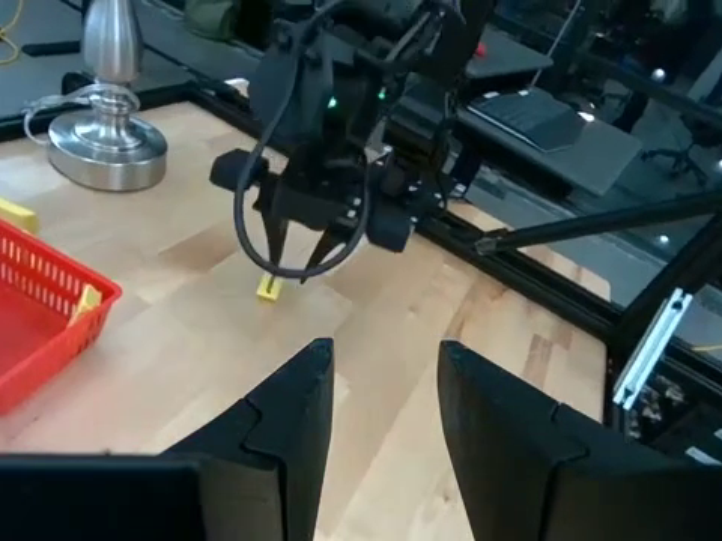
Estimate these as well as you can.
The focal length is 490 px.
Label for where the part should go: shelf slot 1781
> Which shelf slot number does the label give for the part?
1781
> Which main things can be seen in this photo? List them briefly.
Robot arm, gripper fingers, basket, yellow blocks, metal lamp-like base, wooden tabletop, laptop
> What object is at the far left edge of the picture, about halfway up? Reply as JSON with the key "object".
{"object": "basket"}
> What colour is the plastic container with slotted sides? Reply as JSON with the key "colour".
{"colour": "red"}
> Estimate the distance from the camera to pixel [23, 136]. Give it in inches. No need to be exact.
Roughly 22 inches.
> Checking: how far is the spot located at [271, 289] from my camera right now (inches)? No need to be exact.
Approximately 20 inches.
